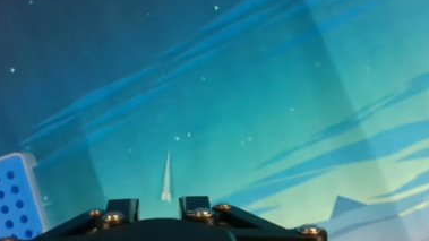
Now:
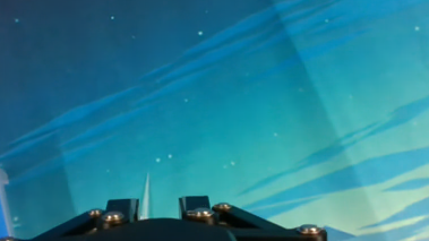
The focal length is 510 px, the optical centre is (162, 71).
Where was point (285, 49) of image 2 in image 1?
[303, 21]
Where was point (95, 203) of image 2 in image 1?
[119, 181]
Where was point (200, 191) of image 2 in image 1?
[219, 167]
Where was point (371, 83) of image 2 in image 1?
[390, 53]
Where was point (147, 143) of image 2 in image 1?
[166, 122]
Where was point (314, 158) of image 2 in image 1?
[329, 132]
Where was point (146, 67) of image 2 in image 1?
[162, 46]
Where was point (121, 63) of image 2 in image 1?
[137, 43]
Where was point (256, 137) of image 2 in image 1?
[272, 112]
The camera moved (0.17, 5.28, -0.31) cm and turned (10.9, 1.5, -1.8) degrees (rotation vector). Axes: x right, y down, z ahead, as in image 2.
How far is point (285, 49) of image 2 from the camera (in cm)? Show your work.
Same point in image 1: (303, 21)
Lens distortion: small
Without the rotation = (303, 21) rotated by (-10.9, -1.5, 1.8) degrees = (289, 123)
Disparity in y = 123 - 49 = 74 px
Pixels from centre = 123 - 71 = 52 px
Depth = (focal length * move down - pixels from centre * move ahead) / disparity = (510 * 5.28 - 52 * (-0.31)) / 74 = (2692.8 - (-16.12)) / 74 = 2708.92 / 74 = 36.6 cm
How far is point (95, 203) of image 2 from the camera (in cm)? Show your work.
Same point in image 1: (119, 181)
Lens distortion: small
Without the rotation = (119, 181) rotated by (-10.9, -1.5, 1.8) degrees = (97, 287)
Disparity in y = 287 - 203 = 84 px
Pixels from centre = 287 - 71 = 216 px
Depth = (focal length * move down - pixels from centre * move ahead) / disparity = (510 * 5.28 - 216 * (-0.31)) / 84 = (2692.8 - (-66.96)) / 84 = 2759.76 / 84 = 32.9 cm
